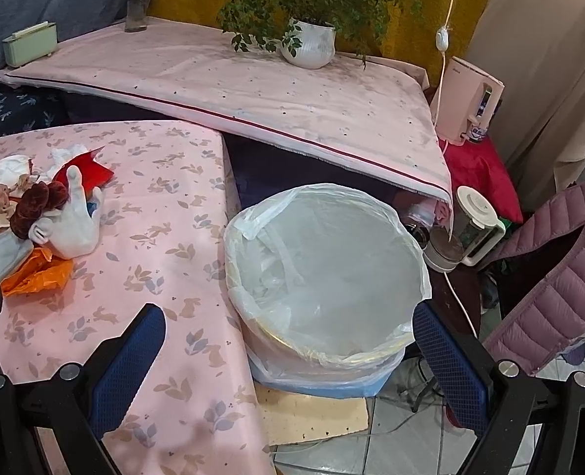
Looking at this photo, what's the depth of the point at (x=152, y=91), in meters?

0.513

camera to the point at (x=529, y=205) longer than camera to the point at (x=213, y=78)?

Yep.

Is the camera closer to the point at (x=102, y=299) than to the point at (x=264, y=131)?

Yep.

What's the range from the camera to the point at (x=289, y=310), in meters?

0.505

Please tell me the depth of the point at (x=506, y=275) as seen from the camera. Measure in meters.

0.750

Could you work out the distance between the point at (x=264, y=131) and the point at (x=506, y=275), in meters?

0.793

